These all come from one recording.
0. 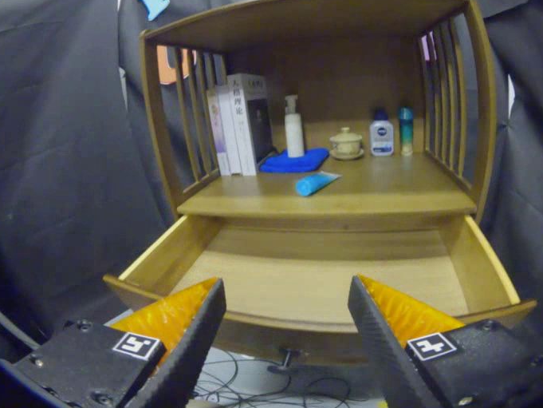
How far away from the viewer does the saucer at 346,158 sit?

The z-distance from the camera to the saucer at 346,158 is 0.607 m.

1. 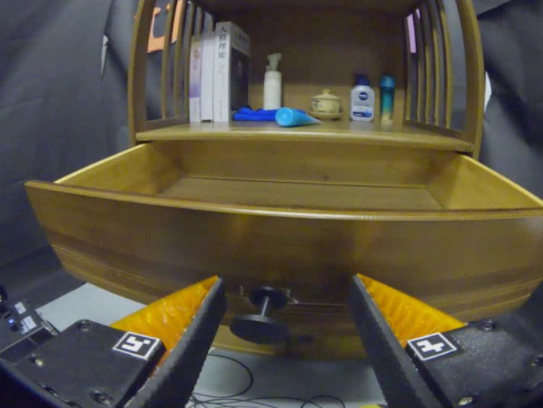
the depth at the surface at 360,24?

Judging by eye, the surface at 360,24 is 0.493 m from the camera.

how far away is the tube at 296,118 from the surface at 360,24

The distance separating the surface at 360,24 and the tube at 296,118 is roughly 0.450 m.

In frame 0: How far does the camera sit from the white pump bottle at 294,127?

Looking through the camera, the white pump bottle at 294,127 is about 0.634 m away.

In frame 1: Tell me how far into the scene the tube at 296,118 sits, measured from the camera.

The image puts the tube at 296,118 at a depth of 0.394 m.

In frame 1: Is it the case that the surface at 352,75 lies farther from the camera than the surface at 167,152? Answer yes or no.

Yes

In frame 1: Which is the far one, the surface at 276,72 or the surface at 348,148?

Between the surface at 276,72 and the surface at 348,148, the one lying at greater depth is the surface at 276,72.

